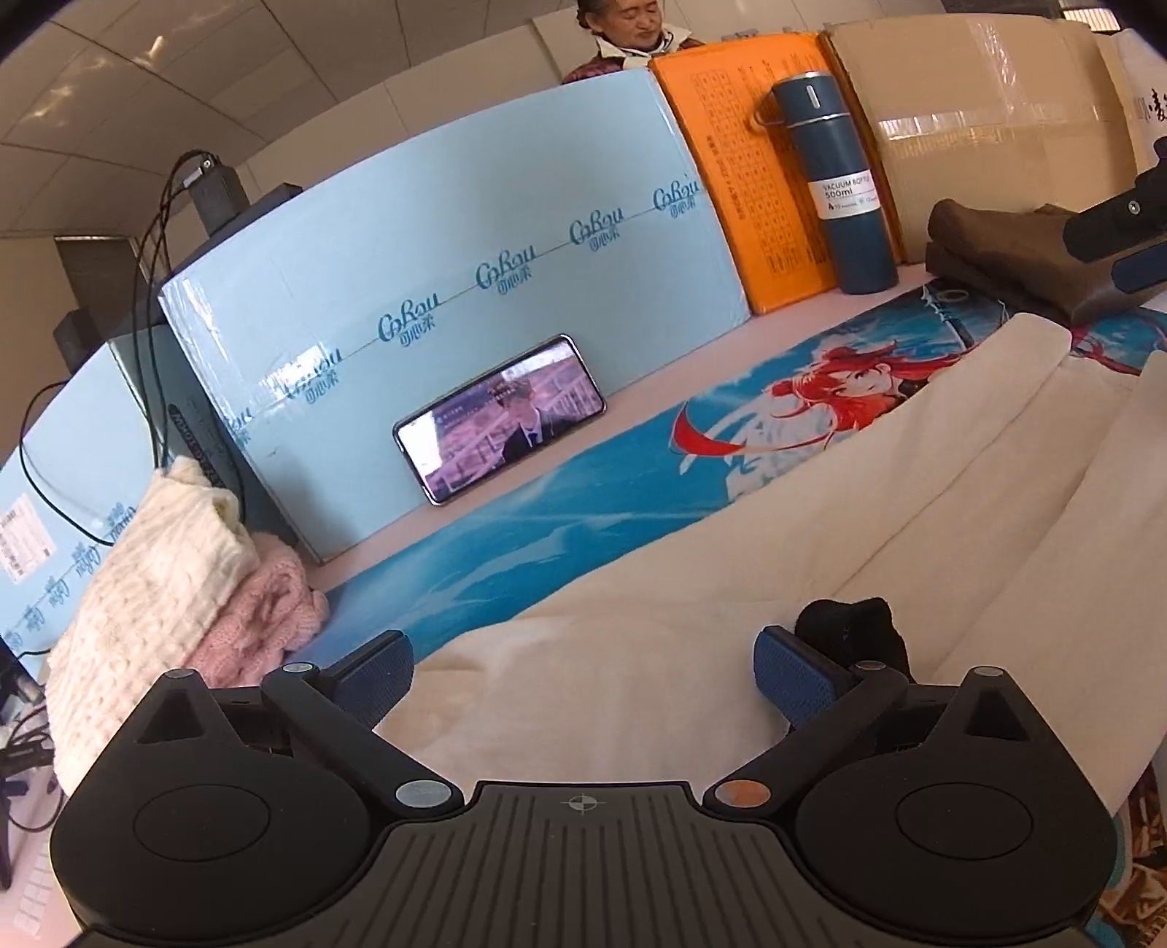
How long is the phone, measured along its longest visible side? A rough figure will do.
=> ~158 millimeters
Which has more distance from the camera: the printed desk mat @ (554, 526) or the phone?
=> the phone
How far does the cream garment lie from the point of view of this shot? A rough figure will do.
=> ~184 millimeters
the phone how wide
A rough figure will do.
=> ~72 millimeters
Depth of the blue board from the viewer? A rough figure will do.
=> ~390 millimeters
